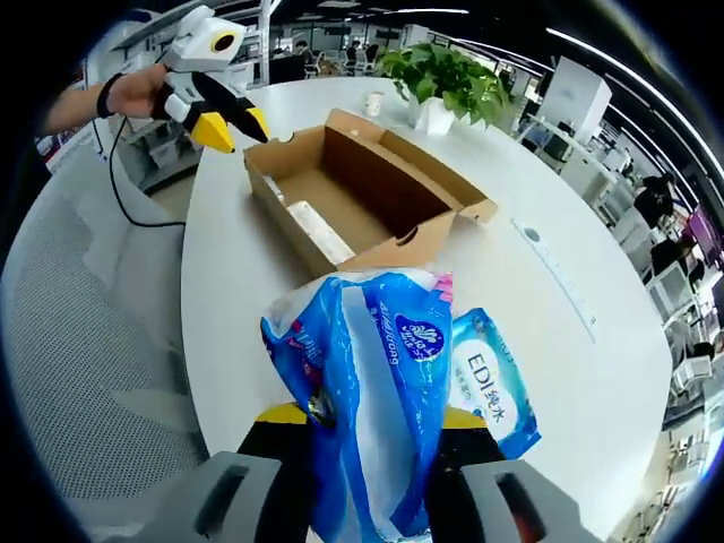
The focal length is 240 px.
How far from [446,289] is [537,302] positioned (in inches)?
12.19

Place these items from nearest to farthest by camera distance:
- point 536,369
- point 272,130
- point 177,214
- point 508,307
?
point 536,369 → point 508,307 → point 272,130 → point 177,214

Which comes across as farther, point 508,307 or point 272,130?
point 272,130

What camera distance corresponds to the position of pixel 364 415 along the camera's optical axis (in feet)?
0.21

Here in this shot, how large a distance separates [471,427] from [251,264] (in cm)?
29.5

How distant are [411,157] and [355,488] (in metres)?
0.49

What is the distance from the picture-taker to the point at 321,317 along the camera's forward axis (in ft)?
0.29

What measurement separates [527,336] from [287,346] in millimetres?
308

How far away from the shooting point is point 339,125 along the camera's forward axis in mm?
363

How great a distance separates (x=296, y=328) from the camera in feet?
0.30

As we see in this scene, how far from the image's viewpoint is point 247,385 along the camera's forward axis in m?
0.20

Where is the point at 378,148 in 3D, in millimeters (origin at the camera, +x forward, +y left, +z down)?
(437, -14, -299)

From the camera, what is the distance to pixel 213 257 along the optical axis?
279 mm

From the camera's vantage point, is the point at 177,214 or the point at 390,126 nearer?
the point at 390,126

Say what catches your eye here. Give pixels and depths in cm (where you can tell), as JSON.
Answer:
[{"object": "shoe box", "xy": [351, 192], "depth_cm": 37.0}, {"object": "tissue pack", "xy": [373, 373], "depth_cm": 7.2}, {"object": "grey chair", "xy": [79, 373]}, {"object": "flat white strip", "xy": [554, 281], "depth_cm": 33.7}]

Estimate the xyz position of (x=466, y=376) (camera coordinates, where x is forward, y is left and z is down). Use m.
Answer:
(0.205, -0.090, 0.080)

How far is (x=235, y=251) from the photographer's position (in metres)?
0.29

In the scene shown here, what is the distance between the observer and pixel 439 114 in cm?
52.9
